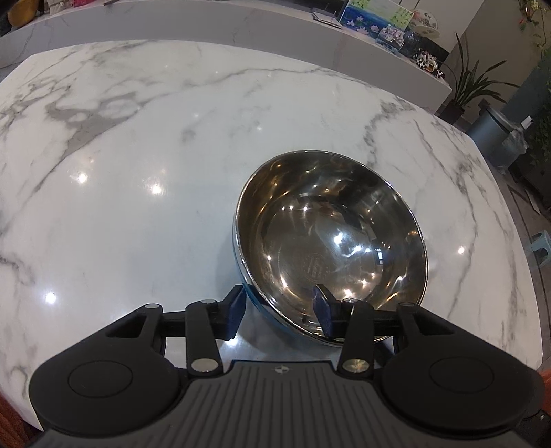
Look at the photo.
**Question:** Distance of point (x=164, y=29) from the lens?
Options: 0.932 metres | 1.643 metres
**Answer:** 0.932 metres

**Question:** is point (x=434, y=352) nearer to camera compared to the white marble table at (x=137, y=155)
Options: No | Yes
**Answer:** Yes

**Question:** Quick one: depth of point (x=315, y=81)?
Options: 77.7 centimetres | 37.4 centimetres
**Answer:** 37.4 centimetres

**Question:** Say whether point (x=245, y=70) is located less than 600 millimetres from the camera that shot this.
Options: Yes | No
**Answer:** Yes

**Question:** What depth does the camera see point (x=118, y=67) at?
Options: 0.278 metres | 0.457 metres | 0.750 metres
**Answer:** 0.278 metres

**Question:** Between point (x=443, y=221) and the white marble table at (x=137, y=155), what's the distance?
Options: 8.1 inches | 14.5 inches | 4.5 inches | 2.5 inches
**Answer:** 14.5 inches

